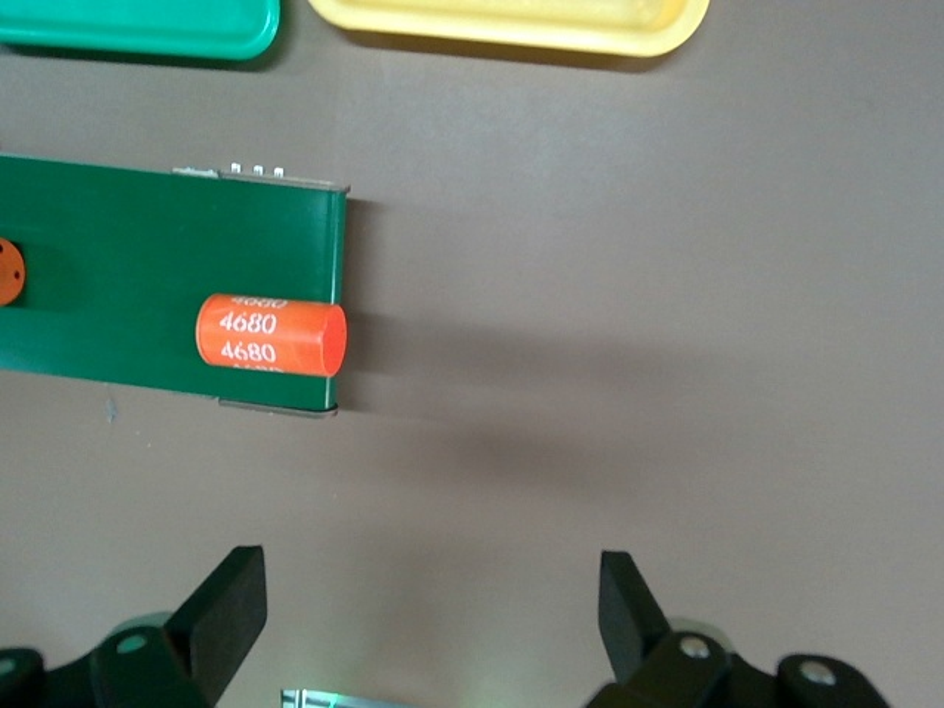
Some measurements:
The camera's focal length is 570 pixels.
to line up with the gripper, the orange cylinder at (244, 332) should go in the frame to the right.
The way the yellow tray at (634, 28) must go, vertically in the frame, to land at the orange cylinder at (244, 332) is down.
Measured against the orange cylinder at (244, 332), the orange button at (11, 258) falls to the left in the image.
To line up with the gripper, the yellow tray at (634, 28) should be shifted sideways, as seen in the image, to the left.
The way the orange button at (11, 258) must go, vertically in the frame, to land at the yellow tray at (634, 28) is up.
